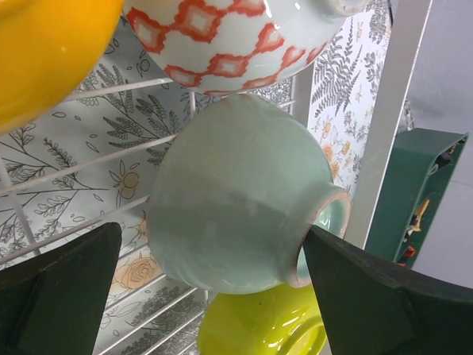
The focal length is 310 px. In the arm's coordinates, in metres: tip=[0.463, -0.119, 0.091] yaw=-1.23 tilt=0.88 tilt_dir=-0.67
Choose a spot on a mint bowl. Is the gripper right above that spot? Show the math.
Mint bowl: pixel (236, 198)
Going straight down, the gripper lands at: (210, 231)
Offset right in the image ≈ 0.001 m
Offset up in the image ≈ 0.022 m
Image right, in the arm's axes = (cos(yaw), sin(yaw)) = (cos(-1.23), sin(-1.23)) = (0.334, -0.942)
Image up, in the arm's axes = (-sin(yaw), cos(yaw)) = (0.942, 0.334)
Move = offset right * image right + offset up * image up = 0.001 * (0.334, -0.942) + 0.022 * (0.942, 0.334) = (0.021, 0.006) m
Target = tip + move = (0.463, -0.119) + (0.021, 0.006) = (0.484, -0.113) m
Distance to move = sqrt(0.021^2 + 0.006^2) = 0.022 m
Lined up (within 0.02 m)? 0.022 >= 0.02, so no
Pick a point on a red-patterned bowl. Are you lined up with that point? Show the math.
Red-patterned bowl: pixel (228, 39)
Going straight down, the gripper lands at: (210, 231)
Offset right in the image ≈ -0.003 m
Offset up in the image ≈ 0.083 m
Image right, in the arm's axes = (cos(yaw), sin(yaw)) = (cos(-1.23), sin(-1.23)) = (0.334, -0.942)
Image up, in the arm's axes = (-sin(yaw), cos(yaw)) = (0.942, 0.334)
Move = offset right * image right + offset up * image up = -0.003 * (0.334, -0.942) + 0.083 * (0.942, 0.334) = (0.077, 0.031) m
Target = tip + move = (0.463, -0.119) + (0.077, 0.031) = (0.540, -0.088) m
Distance to move = sqrt(0.077^2 + 0.031^2) = 0.083 m
Lined up (within 0.02 m)? 0.083 >= 0.02, so no
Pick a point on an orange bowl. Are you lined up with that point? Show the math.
Orange bowl: pixel (29, 55)
Going straight down, the gripper lands at: (210, 231)
Offset right in the image ≈ -0.068 m
Offset up in the image ≈ 0.080 m
Image right, in the arm's axes = (cos(yaw), sin(yaw)) = (cos(-1.23), sin(-1.23)) = (0.334, -0.942)
Image up, in the arm's axes = (-sin(yaw), cos(yaw)) = (0.942, 0.334)
Move = offset right * image right + offset up * image up = -0.068 * (0.334, -0.942) + 0.080 * (0.942, 0.334) = (0.053, 0.091) m
Target = tip + move = (0.463, -0.119) + (0.053, 0.091) = (0.516, -0.028) m
Distance to move = sqrt(0.053^2 + 0.091^2) = 0.105 m
Lined up (within 0.02 m)? 0.105 >= 0.02, so no
